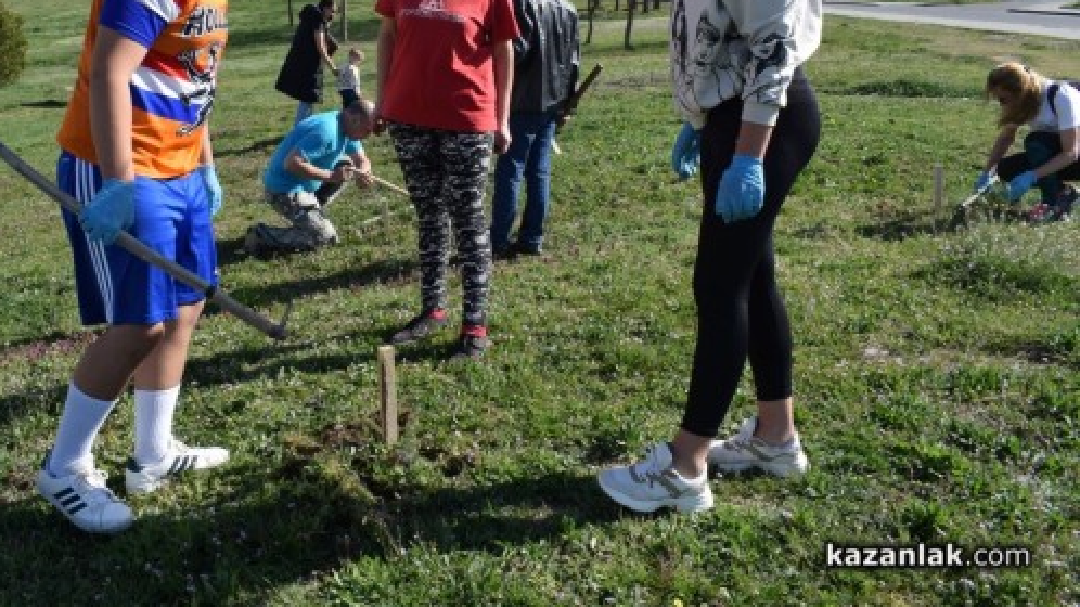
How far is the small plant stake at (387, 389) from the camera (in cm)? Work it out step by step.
Endpoints: (385, 344), (391, 447)
Actual size ≈ 37.8 cm
Size in pixels = sqrt((391 - 385)^2 + (447 - 344)^2) = 103 px
Focal length ≈ 980 px
Depth = focal length * actual size / size in pixels = 980 * 37.8 / 103 = 359.7 cm
